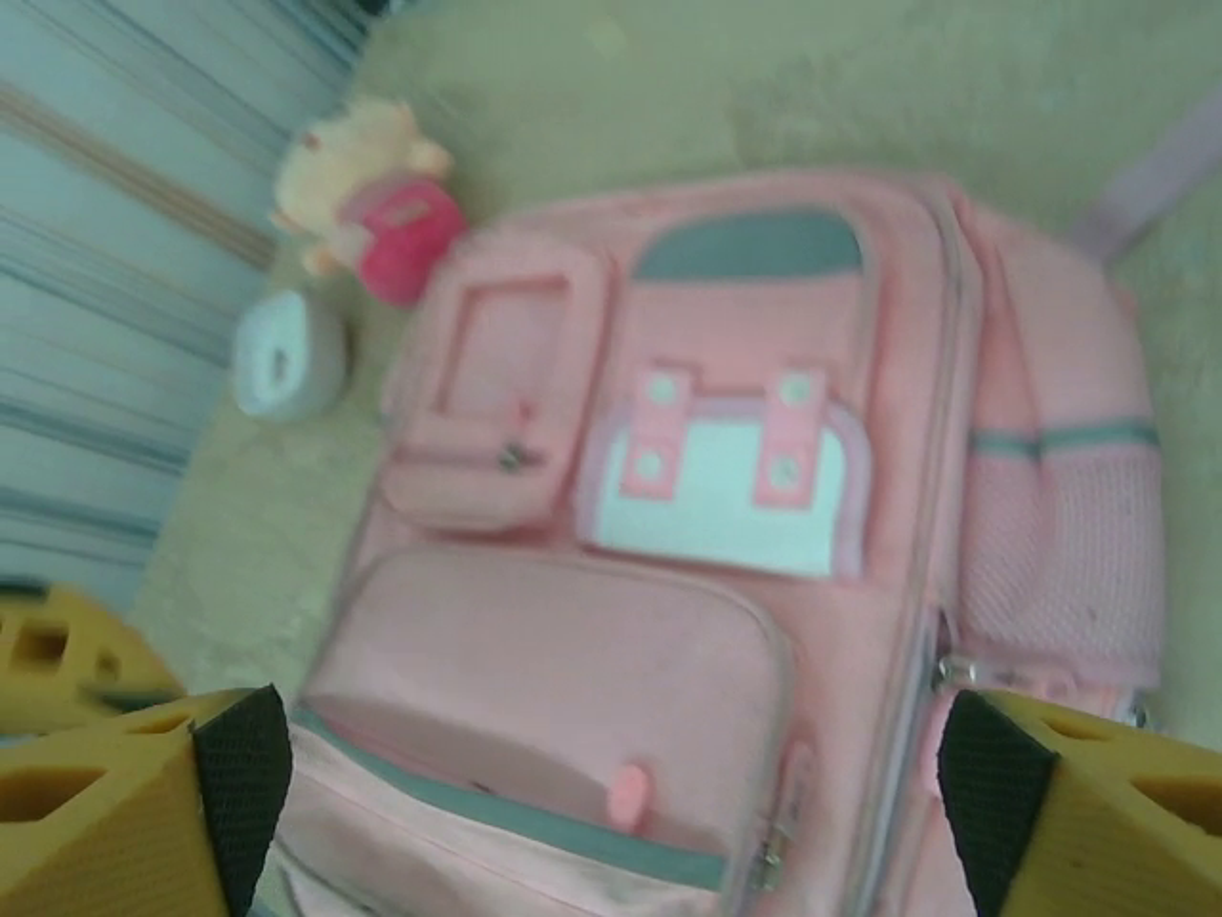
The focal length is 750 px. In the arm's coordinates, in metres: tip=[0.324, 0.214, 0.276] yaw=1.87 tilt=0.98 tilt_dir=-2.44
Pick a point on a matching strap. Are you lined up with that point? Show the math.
Matching strap: at (1148, 190)
Where the gripper would land, going straight down: (905, 753)
Offset right in the picture: about 0.120 m
Offset up in the picture: about 0.225 m
Picture right, in the arm's axes = (cos(yaw), sin(yaw)) = (cos(1.87), sin(1.87)) = (-0.295, 0.956)
Picture up, in the arm's axes = (-sin(yaw), cos(yaw)) = (-0.956, -0.295)
Move = offset right * picture right + offset up * picture up = 0.120 * (-0.295, 0.956) + 0.225 * (-0.956, -0.295) = (-0.251, 0.048) m
Target = tip + move = (0.324, 0.214) + (-0.251, 0.048) = (0.073, 0.262) m
Distance to move = sqrt((-0.251)^2 + 0.048^2) = 0.256 m
Lined up (within 0.02 m)? 0.256 >= 0.02, so no
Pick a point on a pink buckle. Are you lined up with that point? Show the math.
Pink buckle: at (795, 409)
Where the gripper would land, going straight down: (905, 753)
Offset right in the picture: about -0.020 m
Offset up in the picture: about 0.121 m
Picture right, in the arm's axes = (cos(yaw), sin(yaw)) = (cos(1.87), sin(1.87)) = (-0.295, 0.956)
Picture up, in the arm's axes = (-sin(yaw), cos(yaw)) = (-0.956, -0.295)
Move = offset right * picture right + offset up * picture up = -0.020 * (-0.295, 0.956) + 0.121 * (-0.956, -0.295) = (-0.110, -0.055) m
Target = tip + move = (0.324, 0.214) + (-0.110, -0.055) = (0.214, 0.159) m
Distance to move = sqrt((-0.110)^2 + (-0.055)^2) = 0.123 m
Lined up (within 0.02 m)? 0.123 >= 0.02, so no
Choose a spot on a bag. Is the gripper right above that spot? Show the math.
Bag: at (774, 459)
Where the gripper would land, going straight down: (905, 753)
Offset right in the picture: about -0.030 m
Offset up in the picture: about 0.103 m
Picture right, in the arm's axes = (cos(yaw), sin(yaw)) = (cos(1.87), sin(1.87)) = (-0.295, 0.956)
Picture up, in the arm's axes = (-sin(yaw), cos(yaw)) = (-0.956, -0.295)
Move = offset right * picture right + offset up * picture up = -0.030 * (-0.295, 0.956) + 0.103 * (-0.956, -0.295) = (-0.090, -0.059) m
Target = tip + move = (0.324, 0.214) + (-0.090, -0.059) = (0.234, 0.155) m
Distance to move = sqrt((-0.090)^2 + (-0.059)^2) = 0.108 m
Lined up (within 0.02 m)? 0.108 >= 0.02, so no
